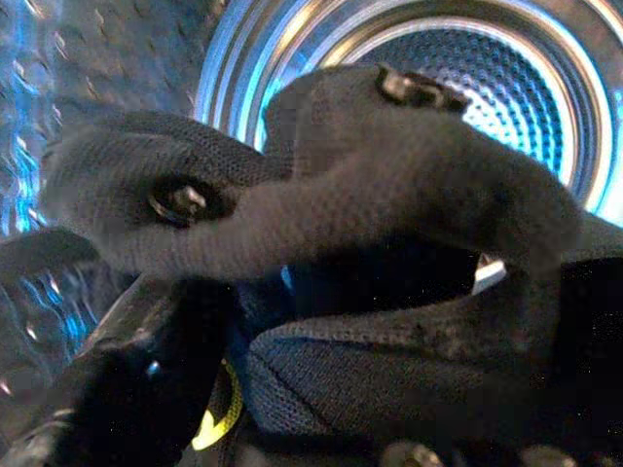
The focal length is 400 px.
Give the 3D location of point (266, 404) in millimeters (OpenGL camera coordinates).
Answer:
(-8, -32, -71)

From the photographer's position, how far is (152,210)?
62 millimetres

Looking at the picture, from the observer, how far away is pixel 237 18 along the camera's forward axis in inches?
18.89

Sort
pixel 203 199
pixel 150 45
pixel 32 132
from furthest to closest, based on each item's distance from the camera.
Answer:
pixel 150 45 > pixel 32 132 > pixel 203 199

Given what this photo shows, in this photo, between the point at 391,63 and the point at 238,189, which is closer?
the point at 238,189

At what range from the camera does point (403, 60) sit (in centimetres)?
48.5

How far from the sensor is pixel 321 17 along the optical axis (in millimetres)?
490

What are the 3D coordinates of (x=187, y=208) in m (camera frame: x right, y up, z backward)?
(-0.020, 0.003, -0.062)

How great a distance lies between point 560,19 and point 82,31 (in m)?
0.465

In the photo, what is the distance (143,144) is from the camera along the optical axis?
0.061 m

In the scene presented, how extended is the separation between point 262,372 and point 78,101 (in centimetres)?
38.2

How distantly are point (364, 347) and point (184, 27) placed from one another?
482mm

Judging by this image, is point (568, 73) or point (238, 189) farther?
point (568, 73)

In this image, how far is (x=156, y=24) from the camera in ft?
1.354

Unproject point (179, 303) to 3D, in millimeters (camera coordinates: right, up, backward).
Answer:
(-23, -13, -67)

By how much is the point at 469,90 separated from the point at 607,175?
0.178m

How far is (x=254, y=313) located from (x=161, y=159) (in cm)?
3.5

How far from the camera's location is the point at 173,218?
0.062m

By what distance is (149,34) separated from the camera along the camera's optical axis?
40.8 centimetres

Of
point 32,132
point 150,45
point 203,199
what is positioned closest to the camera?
point 203,199

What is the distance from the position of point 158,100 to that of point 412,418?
0.462 m

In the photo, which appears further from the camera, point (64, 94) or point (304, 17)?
point (304, 17)

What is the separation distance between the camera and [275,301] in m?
0.077
